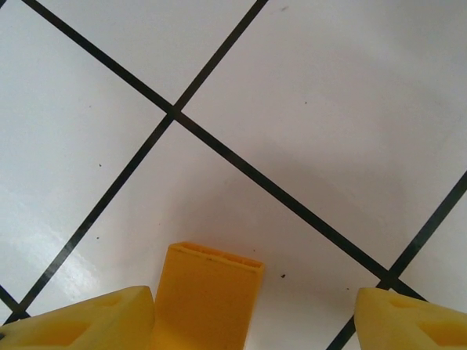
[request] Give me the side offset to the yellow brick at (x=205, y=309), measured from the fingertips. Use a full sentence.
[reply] The side offset from the fingertips to the yellow brick at (x=205, y=309) works out to 1.5 cm left.
